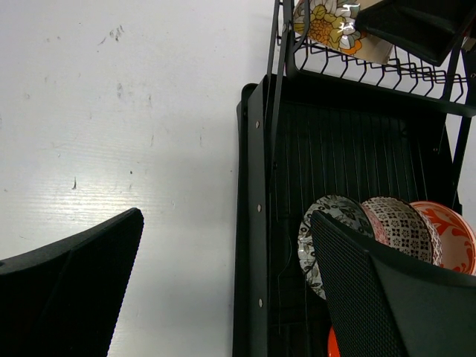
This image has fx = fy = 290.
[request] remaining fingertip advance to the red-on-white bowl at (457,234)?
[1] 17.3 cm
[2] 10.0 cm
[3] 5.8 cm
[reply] [2] 10.0 cm
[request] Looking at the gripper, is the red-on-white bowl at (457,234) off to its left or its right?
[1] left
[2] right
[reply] [2] right
